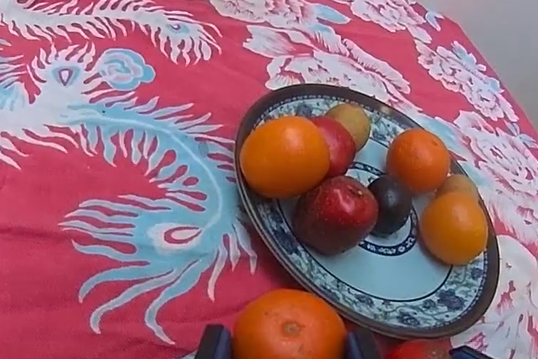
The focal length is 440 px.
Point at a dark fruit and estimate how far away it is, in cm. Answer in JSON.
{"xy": [395, 204], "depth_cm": 19.1}
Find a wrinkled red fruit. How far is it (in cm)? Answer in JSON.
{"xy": [331, 219], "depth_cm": 16.3}
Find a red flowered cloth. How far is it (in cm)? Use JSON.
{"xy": [16, 168], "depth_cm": 14.9}
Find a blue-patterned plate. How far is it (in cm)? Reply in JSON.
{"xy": [383, 284], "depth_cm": 18.6}
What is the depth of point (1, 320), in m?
0.118
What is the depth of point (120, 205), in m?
0.160
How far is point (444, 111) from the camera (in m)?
0.321
